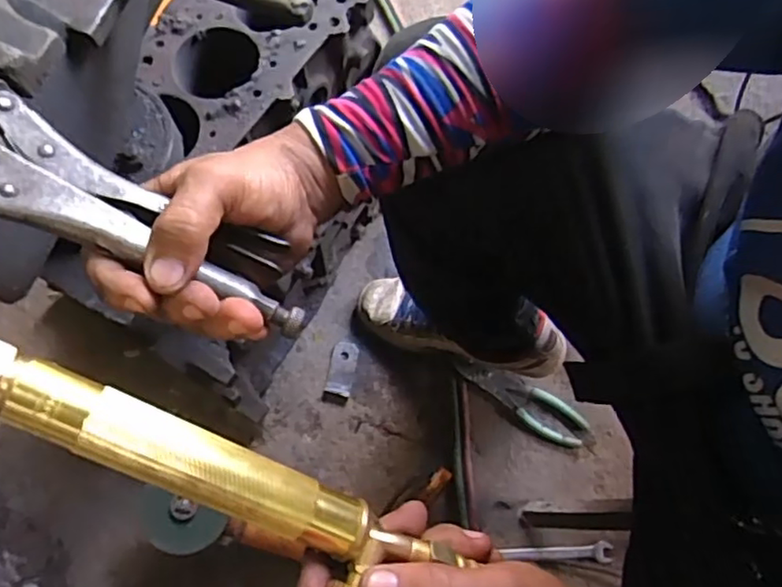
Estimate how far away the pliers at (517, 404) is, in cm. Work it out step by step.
Edge pixels: (453, 363), (582, 441)
True span across the line of sight ≈ 20.1 cm
Apparent span = sqrt((582 - 453)^2 + (441 - 363)^2) = 151 px
Focal length ≈ 620 px
Depth = focal length * true span / apparent span = 620 * 20.1 / 151 = 82.5 cm
